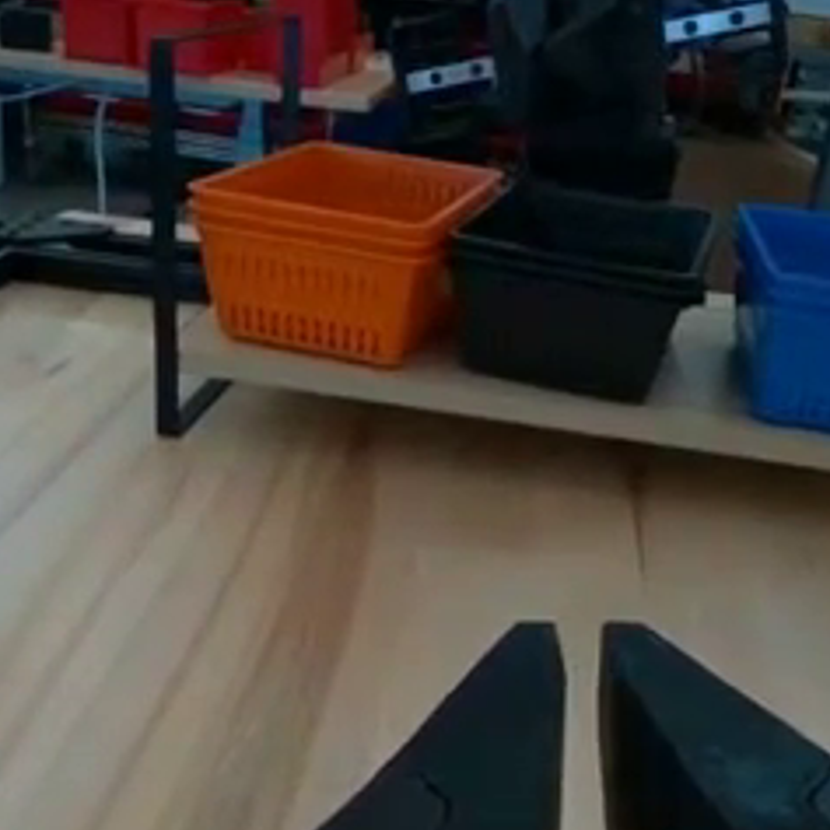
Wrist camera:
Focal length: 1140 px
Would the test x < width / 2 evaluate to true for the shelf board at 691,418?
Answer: no
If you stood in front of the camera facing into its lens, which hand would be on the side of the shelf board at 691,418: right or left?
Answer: left
